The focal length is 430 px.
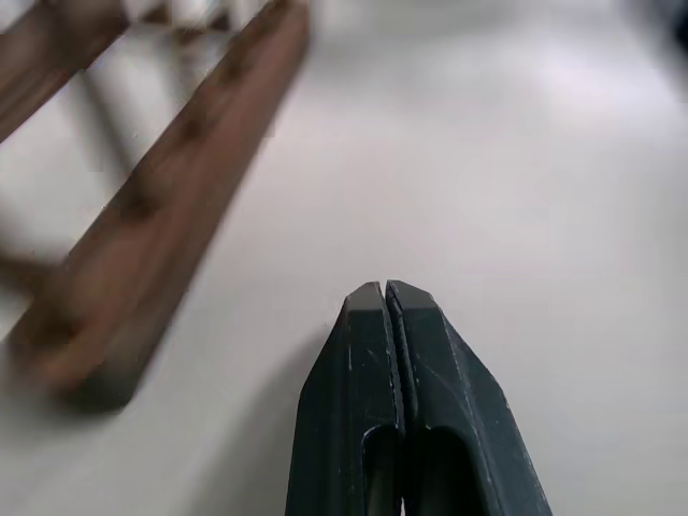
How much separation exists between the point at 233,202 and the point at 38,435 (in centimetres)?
8.5

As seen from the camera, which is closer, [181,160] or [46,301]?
[46,301]

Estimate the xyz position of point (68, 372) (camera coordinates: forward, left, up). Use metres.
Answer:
(0.085, 0.056, -0.023)

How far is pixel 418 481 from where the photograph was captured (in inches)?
2.46

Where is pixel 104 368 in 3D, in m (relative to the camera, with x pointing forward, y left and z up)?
(0.089, 0.051, -0.023)

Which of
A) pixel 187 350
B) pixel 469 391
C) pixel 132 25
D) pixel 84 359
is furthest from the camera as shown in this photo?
pixel 132 25

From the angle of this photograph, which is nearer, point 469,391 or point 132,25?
point 469,391

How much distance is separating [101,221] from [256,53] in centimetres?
10.1

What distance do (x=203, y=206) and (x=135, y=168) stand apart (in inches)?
0.83

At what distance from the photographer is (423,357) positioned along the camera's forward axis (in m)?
0.067

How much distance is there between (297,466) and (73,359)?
0.058m

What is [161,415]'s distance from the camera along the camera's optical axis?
0.330 feet

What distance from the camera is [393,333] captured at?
7.4 centimetres

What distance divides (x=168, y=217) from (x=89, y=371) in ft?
0.145

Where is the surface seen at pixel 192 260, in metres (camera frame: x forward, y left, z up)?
(0.123, 0.044, 0.000)

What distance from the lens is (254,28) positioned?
0.604ft

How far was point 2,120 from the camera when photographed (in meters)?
0.156

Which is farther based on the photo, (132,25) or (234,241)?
(132,25)

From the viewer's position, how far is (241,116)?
15.1cm

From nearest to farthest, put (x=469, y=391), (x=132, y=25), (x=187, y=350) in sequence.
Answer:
1. (x=469, y=391)
2. (x=187, y=350)
3. (x=132, y=25)

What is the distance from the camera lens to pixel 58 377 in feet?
0.277

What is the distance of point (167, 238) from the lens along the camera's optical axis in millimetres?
111
